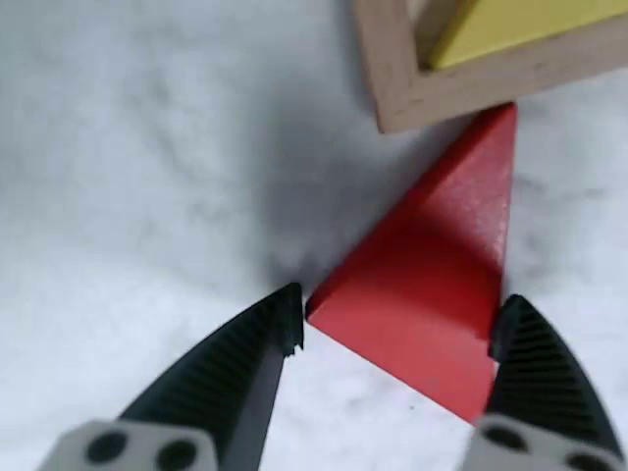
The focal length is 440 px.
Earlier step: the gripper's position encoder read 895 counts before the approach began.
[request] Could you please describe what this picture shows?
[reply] A gripper with two black ridged fingers is positioned around a red triangular block on a pale mottled surface, next to the corner of a wooden frame holding a yellow piece.
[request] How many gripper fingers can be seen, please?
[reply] There are two gripper fingers in view.
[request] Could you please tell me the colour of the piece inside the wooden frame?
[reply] Yellow.
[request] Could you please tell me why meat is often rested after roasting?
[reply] Resting lets the juices settle back through the meat, so fewer are lost when it is carved.
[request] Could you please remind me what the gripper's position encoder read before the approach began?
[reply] The gripper's position encoder read 895 counts.
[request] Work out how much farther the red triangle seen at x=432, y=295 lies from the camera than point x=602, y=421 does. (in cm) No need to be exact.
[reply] 5
